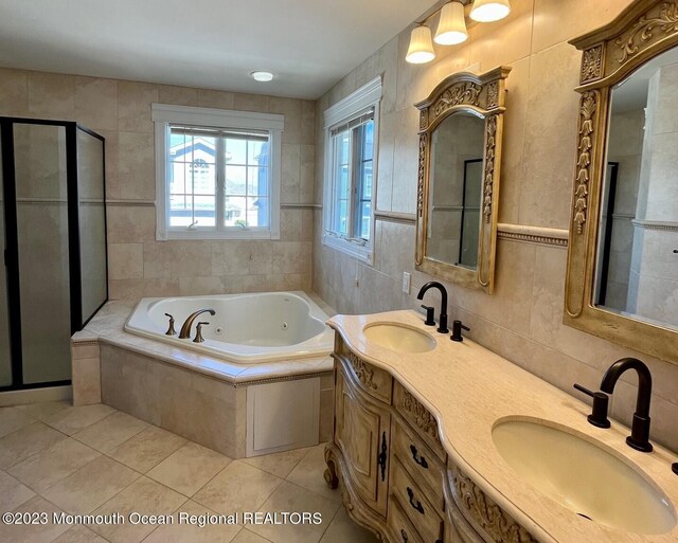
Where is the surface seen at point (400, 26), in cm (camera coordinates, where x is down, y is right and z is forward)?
(-135, 34, 243)

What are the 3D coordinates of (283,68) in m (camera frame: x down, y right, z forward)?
(-1.50, -0.41, 3.25)

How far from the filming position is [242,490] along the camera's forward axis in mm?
2191

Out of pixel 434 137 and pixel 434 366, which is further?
pixel 434 137

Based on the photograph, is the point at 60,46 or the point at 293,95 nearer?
the point at 60,46

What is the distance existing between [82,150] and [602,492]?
3.55 meters

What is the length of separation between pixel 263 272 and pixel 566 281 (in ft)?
10.8

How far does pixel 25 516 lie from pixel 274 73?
311cm

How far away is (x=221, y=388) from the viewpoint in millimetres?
2445

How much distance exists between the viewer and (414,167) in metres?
2.35

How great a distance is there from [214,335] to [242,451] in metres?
1.57

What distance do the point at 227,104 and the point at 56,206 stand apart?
168 centimetres

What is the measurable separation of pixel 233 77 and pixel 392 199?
186 cm

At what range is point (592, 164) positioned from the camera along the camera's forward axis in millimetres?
1258

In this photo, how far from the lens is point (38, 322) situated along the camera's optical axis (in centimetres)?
318

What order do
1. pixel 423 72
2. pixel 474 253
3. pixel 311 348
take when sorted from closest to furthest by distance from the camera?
pixel 474 253 → pixel 423 72 → pixel 311 348

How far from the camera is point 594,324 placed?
1271mm

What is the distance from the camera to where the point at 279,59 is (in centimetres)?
307

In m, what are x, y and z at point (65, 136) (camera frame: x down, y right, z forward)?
(-0.93, -1.87, 3.01)

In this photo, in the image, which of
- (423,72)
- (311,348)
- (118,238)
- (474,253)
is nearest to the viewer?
(474,253)

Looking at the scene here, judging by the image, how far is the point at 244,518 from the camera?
2.01m

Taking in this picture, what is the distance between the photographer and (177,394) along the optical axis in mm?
2645

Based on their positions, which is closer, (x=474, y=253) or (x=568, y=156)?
(x=568, y=156)
